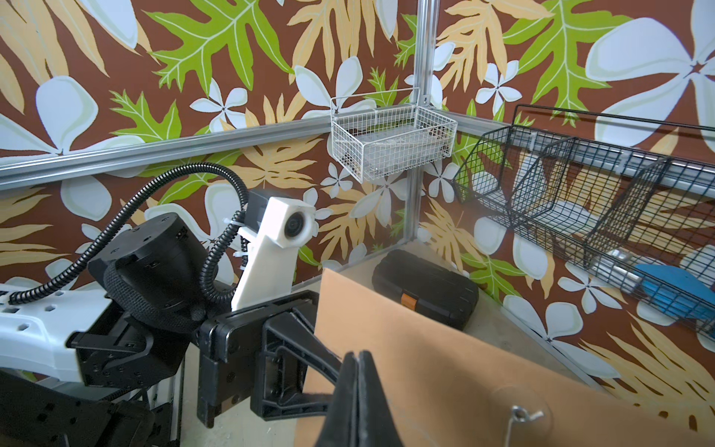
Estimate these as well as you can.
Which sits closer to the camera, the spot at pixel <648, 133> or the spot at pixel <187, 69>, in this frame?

spot at pixel <648, 133>

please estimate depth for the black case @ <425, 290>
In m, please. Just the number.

0.607

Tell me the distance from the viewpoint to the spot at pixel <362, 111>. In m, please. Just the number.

0.630

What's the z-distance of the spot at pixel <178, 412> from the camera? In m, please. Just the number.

0.481

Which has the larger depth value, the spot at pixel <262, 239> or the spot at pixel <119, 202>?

spot at pixel <119, 202>

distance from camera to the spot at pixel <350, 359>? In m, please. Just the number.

0.088

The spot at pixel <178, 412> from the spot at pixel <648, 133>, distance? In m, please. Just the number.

0.889

